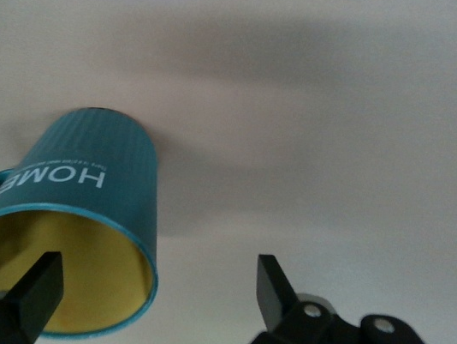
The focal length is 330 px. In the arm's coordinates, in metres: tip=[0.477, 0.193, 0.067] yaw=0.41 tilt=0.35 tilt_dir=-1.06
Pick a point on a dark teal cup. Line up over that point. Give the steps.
Dark teal cup: pixel (79, 197)
Spot straight below the gripper: (164, 183)
Gap right in the picture ~ -0.028 m
Gap up in the picture ~ 0.053 m (measured parallel to the ground, though from here the point appears below the landing spot)
Picture right, in the arm's axes = (cos(yaw), sin(yaw)) = (cos(0.41), sin(0.41)) = (0.917, 0.399)
Picture up, in the arm's axes = (-sin(yaw), cos(yaw)) = (-0.399, 0.917)
Move = gap right * picture right + gap up * picture up = -0.028 * (0.917, 0.399) + 0.053 * (-0.399, 0.917) = (-0.047, 0.037) m
New position = tip + move = (0.477, 0.193) + (-0.047, 0.037) = (0.430, 0.230) m
Distance to move = sqrt((-0.047)**2 + 0.037**2) = 0.060 m
Already lined up (within 0.02 m)? 0.060 >= 0.02, so no
